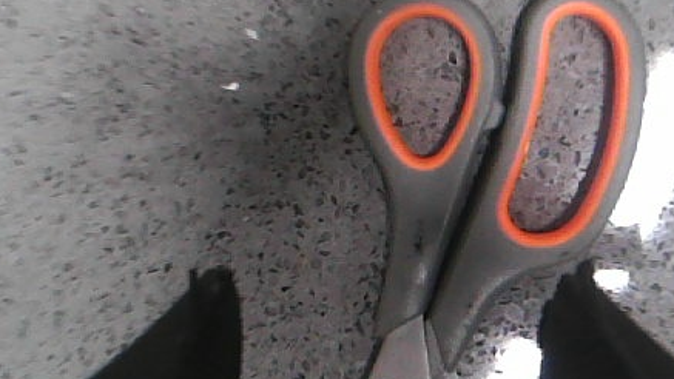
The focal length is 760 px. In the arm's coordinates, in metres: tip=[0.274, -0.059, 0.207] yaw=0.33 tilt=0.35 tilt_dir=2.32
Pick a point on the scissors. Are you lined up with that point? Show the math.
Scissors: at (495, 134)
Spot straight below the gripper: (432, 225)
Offset right in the image ≈ 0.016 m
Offset up in the image ≈ 0.024 m
Image right, in the arm's axes = (cos(yaw), sin(yaw)) = (cos(0.33), sin(0.33)) = (0.946, 0.324)
Image up, in the arm's axes = (-sin(yaw), cos(yaw)) = (-0.324, 0.946)
Move = offset right * image right + offset up * image up = 0.016 * (0.946, 0.324) + 0.024 * (-0.324, 0.946) = (0.007, 0.028) m
New position = tip + move = (0.274, -0.059) + (0.007, 0.028) = (0.281, -0.031) m
Length of the move = sqrt(0.007^2 + 0.028^2) = 0.029 m
Lined up (within 0.02 m)? 0.029 >= 0.02, so no
